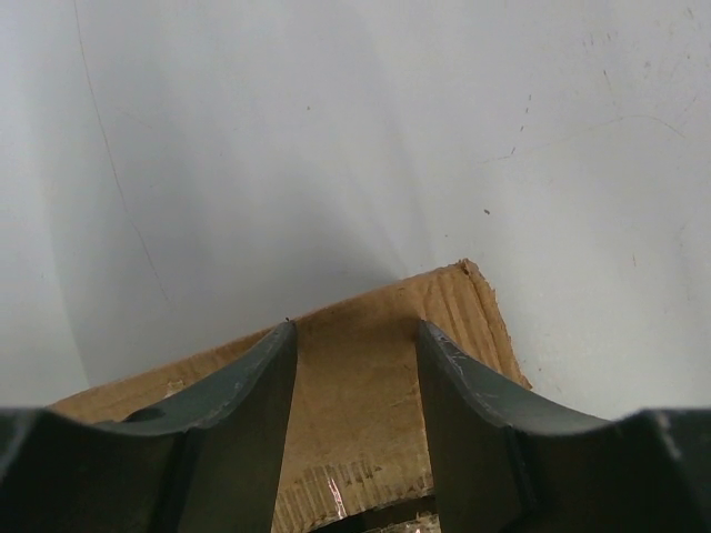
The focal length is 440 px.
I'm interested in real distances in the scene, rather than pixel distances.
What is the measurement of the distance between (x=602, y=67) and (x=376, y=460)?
1.143ft

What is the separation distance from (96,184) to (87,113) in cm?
5.5

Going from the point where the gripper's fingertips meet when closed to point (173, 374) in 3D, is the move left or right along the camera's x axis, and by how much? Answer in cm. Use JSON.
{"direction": "left", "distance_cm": 6.0}

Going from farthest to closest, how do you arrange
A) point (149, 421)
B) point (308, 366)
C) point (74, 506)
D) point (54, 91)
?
1. point (54, 91)
2. point (308, 366)
3. point (149, 421)
4. point (74, 506)

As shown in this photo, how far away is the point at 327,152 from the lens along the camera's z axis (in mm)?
320

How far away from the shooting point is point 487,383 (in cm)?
8.7

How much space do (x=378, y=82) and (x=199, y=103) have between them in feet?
0.449

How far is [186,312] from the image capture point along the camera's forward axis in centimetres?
31.3

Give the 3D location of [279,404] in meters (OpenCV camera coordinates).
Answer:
(-0.020, 0.034, 0.116)

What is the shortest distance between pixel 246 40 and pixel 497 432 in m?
0.348

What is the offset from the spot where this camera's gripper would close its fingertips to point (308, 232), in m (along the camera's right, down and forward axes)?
(-0.033, -0.052, 0.168)

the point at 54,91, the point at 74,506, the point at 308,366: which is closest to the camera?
the point at 74,506

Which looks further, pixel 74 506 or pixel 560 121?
pixel 560 121

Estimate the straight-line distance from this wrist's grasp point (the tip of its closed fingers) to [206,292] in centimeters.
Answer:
19.6

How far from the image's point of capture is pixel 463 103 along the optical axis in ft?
1.063

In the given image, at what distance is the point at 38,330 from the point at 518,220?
1.196 feet

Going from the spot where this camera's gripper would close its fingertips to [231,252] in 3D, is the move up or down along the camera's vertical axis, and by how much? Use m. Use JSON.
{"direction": "up", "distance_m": 0.037}

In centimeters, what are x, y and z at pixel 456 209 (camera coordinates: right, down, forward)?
(7.7, -5.2, 32.0)

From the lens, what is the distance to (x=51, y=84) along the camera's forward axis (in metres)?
0.317

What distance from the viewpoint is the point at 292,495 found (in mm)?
147

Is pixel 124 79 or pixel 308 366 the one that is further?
pixel 124 79

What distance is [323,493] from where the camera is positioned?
14.7 centimetres

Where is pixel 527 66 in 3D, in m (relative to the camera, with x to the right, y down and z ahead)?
(0.135, -0.167, 0.327)

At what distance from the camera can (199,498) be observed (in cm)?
6.2

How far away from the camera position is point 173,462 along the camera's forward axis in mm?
52

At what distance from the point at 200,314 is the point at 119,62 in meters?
0.202
